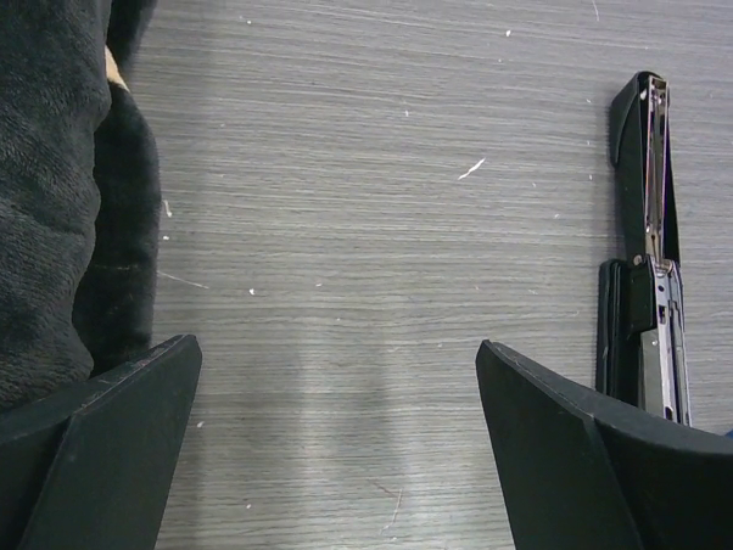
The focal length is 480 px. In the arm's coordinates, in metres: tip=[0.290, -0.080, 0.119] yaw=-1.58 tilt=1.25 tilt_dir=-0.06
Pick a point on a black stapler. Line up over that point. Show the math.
Black stapler: at (642, 364)
Where the gripper would land: (308, 397)
Error right in the picture ≈ 0.179 m
Error up in the picture ≈ 0.020 m
Picture right, in the arm's axes = (cos(yaw), sin(yaw)) = (cos(-1.58), sin(-1.58)) = (-0.009, -1.000)
Picture up, in the arm's axes = (-sin(yaw), cos(yaw)) = (1.000, -0.009)
Move = error right · picture right + error up · picture up = 0.179 · (-0.009, -1.000) + 0.020 · (1.000, -0.009) = (0.018, -0.179) m
New position = tip + move = (0.290, -0.080) + (0.018, -0.179) = (0.308, -0.259) m
Length of the move = √(0.018² + (-0.179)²) = 0.180 m
Lined up before moving (within 0.02 m)? 0.180 ≥ 0.02, so no
